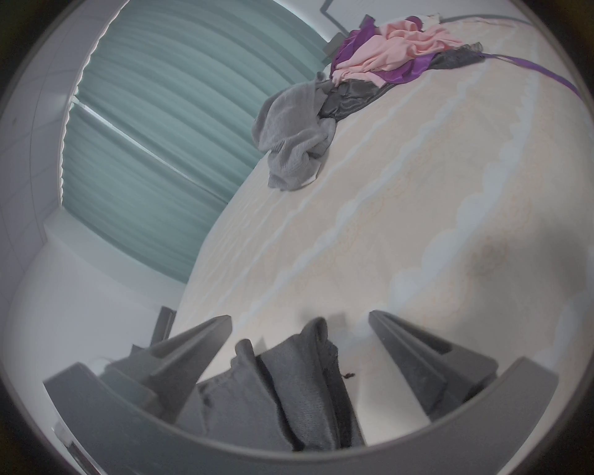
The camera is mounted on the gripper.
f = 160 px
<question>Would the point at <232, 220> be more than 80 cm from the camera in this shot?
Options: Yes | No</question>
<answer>No</answer>
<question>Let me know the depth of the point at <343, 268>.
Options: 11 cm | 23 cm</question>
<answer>11 cm</answer>
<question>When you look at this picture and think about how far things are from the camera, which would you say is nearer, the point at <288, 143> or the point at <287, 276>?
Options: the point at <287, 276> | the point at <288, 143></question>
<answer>the point at <287, 276></answer>
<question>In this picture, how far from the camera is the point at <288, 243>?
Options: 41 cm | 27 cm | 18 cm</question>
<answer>18 cm</answer>
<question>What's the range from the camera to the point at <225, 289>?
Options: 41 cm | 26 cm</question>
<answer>26 cm</answer>
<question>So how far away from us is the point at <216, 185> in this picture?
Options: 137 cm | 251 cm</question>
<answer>137 cm</answer>
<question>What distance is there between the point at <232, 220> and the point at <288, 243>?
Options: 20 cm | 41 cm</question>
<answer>41 cm</answer>
